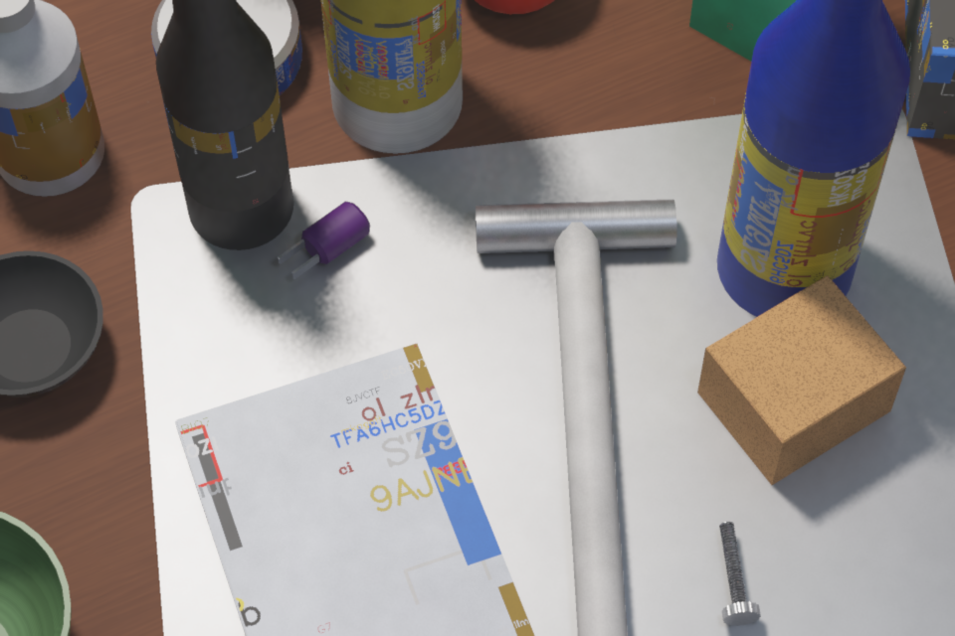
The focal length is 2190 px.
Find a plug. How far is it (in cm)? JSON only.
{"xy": [330, 237], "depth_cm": 120.2}
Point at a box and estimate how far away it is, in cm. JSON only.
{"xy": [800, 379], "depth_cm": 112.1}
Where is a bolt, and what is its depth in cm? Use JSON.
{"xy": [735, 581], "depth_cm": 110.7}
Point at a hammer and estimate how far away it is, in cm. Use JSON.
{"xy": [585, 370], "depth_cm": 115.4}
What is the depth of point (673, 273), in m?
1.212
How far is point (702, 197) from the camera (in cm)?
123.7
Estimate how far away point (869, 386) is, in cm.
111.9
